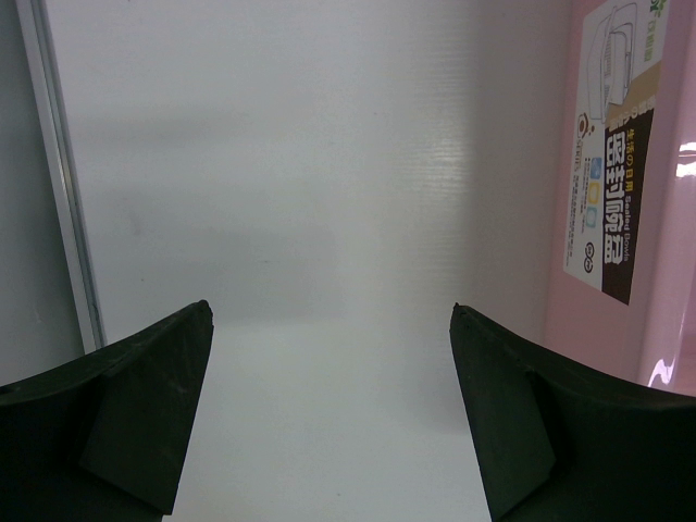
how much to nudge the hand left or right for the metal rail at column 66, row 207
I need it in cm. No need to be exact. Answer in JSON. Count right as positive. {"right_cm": -20}
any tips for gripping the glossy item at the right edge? Its surface looks smooth and could be slippery, so close the jaws gently but firmly and check for slip before lifting.
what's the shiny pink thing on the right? It looks like a plastic storage box with a printed label on its side.
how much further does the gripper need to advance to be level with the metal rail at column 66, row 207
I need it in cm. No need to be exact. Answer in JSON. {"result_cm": 15}
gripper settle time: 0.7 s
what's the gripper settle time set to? The gripper settle time is 0.7 s.
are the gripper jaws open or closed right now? They're open, with a clear gap between the two black fingers.
